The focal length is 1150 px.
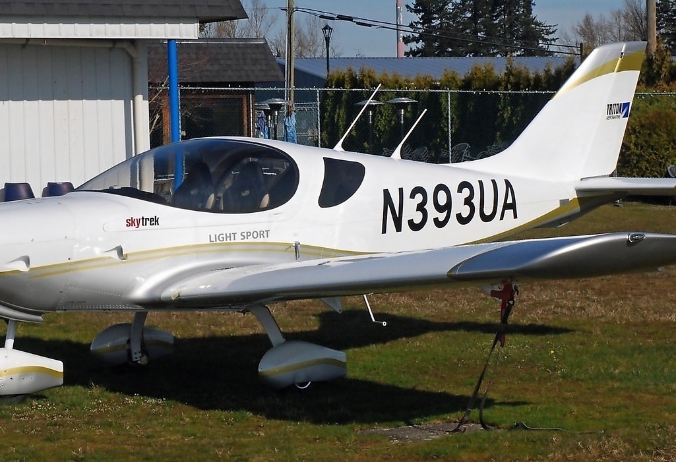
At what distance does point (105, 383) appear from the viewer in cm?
894

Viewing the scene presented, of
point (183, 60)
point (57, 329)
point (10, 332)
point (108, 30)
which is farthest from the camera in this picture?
point (183, 60)

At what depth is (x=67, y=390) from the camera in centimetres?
858

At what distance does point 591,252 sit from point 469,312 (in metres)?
5.60

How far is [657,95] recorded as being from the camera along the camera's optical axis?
87.3 ft

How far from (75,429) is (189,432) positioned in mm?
764

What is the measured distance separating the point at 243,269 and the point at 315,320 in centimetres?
337

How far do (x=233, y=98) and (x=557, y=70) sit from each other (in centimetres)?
889

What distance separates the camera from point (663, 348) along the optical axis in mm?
9806

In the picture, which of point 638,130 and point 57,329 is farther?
point 638,130

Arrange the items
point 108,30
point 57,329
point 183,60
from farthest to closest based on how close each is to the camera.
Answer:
point 183,60, point 108,30, point 57,329

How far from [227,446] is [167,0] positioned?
9.47 m

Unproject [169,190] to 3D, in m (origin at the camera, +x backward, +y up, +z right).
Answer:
(-8.49, 0.30, -1.25)

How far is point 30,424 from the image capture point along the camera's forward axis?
300 inches

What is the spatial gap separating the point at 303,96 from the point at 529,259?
44646 mm

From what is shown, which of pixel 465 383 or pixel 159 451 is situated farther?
pixel 465 383

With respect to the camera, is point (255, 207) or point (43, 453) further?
point (255, 207)

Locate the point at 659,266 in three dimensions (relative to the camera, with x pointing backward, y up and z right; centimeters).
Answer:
(-650, -20, 181)

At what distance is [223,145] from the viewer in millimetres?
8706

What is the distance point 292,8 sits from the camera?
35.2 m

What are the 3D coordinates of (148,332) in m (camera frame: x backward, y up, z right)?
(-9.70, -0.86, -1.61)

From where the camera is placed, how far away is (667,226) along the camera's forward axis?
19.2m

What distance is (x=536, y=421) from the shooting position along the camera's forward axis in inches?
293
